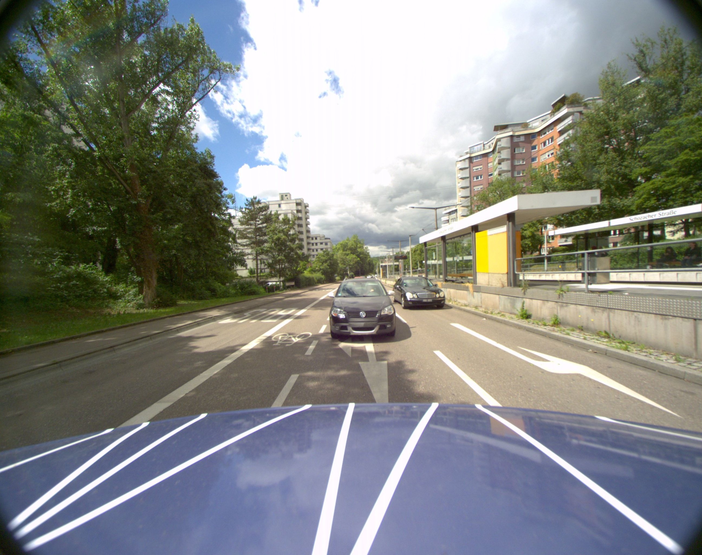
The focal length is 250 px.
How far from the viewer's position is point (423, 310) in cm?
1130

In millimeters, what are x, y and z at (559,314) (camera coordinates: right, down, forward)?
(4948, 809, 5882)

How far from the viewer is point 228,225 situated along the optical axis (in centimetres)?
2501

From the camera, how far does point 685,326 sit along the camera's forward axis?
3.62 m

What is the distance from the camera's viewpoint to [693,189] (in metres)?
21.7

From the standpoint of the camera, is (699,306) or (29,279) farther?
(29,279)

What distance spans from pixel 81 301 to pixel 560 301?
18320 millimetres

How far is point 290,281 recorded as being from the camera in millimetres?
31543

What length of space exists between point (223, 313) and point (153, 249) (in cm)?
487

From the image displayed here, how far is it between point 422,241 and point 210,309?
13.6m

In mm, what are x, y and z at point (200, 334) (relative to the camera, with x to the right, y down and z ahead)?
(-4833, 1729, 7822)

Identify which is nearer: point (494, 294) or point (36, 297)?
point (494, 294)

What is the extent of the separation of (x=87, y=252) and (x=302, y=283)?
20.0 m

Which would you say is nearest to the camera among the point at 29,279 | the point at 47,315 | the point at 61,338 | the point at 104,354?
the point at 104,354

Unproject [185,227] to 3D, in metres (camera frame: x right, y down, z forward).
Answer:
(-9.13, -2.87, 13.45)

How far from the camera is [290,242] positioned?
102ft

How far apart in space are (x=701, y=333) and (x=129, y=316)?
52.6ft

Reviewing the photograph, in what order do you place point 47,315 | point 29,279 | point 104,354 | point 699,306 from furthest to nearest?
point 29,279, point 47,315, point 104,354, point 699,306

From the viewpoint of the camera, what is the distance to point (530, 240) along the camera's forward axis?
3595 cm

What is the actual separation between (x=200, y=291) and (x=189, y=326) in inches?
617

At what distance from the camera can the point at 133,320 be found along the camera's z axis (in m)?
9.71

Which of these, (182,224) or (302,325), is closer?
(302,325)

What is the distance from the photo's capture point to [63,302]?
10874 mm
